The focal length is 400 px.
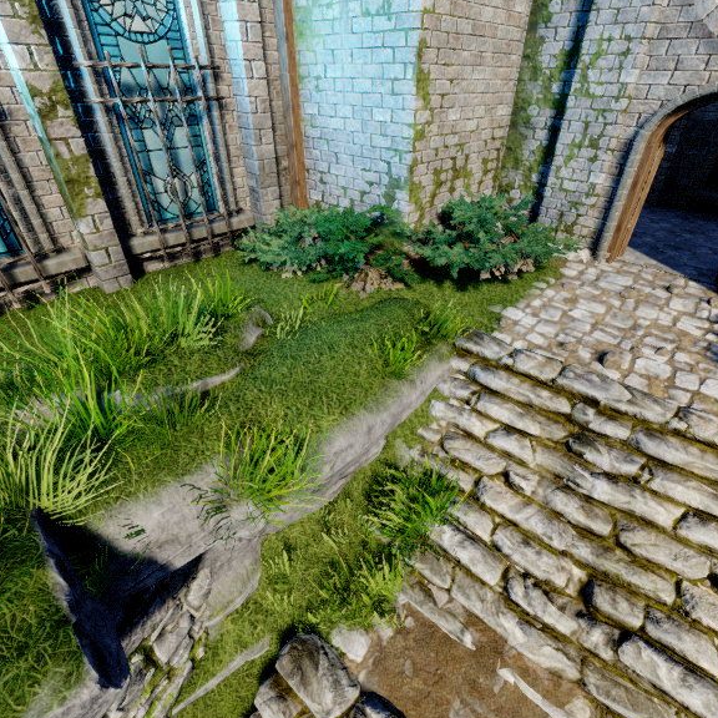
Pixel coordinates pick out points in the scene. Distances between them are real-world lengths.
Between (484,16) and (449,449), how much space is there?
665cm

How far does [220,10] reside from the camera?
619 centimetres

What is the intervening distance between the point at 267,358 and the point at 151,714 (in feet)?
12.7

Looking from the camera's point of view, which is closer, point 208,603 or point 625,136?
point 208,603

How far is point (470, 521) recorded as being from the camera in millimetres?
4859

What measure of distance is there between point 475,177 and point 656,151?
299cm

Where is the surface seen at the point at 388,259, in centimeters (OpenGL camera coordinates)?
(54, 183, -729)

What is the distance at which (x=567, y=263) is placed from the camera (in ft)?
24.8

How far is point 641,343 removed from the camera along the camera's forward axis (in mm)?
5709

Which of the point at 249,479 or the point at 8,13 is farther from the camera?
the point at 8,13

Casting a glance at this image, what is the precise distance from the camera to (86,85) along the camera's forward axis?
216 inches

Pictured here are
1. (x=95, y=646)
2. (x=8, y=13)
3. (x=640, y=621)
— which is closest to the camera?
(x=95, y=646)

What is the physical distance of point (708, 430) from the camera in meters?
4.49

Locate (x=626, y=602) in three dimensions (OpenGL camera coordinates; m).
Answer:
(2.78, -2.53, -4.12)

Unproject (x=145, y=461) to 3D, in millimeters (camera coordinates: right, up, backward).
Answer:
(-1867, -897, -3555)

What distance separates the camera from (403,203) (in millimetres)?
6752

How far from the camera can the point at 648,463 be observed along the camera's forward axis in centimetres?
465

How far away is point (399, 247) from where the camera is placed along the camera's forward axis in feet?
23.3

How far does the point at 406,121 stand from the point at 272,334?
3.86 meters

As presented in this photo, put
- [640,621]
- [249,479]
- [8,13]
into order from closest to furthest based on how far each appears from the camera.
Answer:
[249,479], [640,621], [8,13]

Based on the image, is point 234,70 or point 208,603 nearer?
point 208,603

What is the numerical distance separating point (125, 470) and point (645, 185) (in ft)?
29.3

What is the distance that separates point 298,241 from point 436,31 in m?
3.87
